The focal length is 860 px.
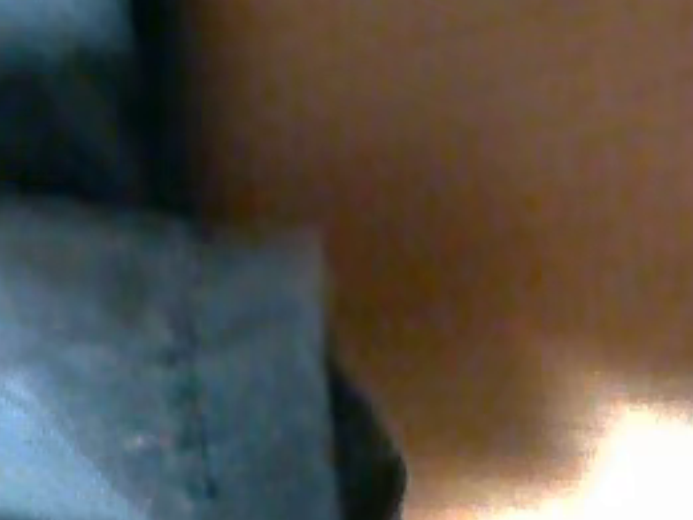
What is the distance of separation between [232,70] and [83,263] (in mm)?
40

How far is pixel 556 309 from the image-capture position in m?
0.109

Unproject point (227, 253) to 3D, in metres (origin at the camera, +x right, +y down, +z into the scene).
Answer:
(-0.018, -0.001, 0.129)

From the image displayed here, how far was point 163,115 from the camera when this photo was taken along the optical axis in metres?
0.130

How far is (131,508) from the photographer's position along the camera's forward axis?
0.139 metres

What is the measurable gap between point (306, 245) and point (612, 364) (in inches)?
1.77

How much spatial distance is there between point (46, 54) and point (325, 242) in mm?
53

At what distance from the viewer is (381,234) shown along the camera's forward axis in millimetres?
118

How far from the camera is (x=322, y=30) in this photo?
0.116 meters

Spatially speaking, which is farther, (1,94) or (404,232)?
(1,94)

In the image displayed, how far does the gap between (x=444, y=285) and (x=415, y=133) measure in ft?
0.067

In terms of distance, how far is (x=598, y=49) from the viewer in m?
0.100

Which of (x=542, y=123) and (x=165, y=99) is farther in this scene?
(x=165, y=99)

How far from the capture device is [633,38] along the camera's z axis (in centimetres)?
9.7

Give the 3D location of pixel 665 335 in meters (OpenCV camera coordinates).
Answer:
(0.038, 0.009, 0.103)

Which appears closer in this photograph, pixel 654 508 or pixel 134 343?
pixel 654 508

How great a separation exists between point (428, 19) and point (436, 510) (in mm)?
68

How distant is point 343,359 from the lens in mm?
124

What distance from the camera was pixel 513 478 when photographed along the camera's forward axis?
4.59 inches

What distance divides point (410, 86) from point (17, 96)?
0.066 metres

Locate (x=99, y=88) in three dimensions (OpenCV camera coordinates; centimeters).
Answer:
(-3.7, -2.6, 13.2)
